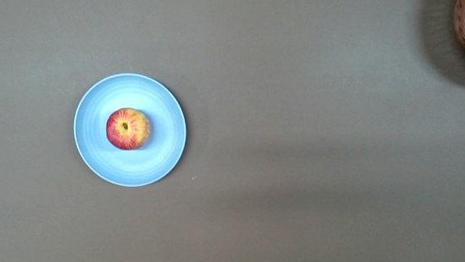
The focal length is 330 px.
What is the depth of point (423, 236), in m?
0.655
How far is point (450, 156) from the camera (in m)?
0.624
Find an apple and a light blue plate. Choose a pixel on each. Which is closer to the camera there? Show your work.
Apple: pixel (129, 126), depth: about 54.6 cm
Light blue plate: pixel (138, 167), depth: about 61.4 cm
Compare the depths: 54.6 < 61.4
Closer: apple
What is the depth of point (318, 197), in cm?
63.8
